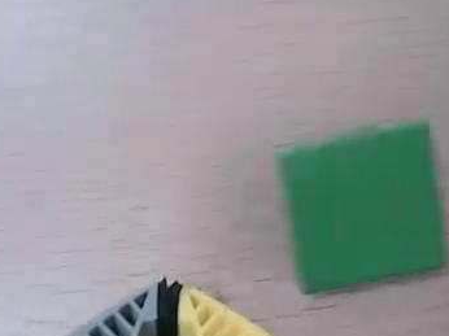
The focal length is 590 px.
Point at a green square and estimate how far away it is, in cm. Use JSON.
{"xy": [360, 188], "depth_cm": 12.9}
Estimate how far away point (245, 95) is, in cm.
13.3
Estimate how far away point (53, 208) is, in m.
0.137
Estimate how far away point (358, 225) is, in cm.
13.0
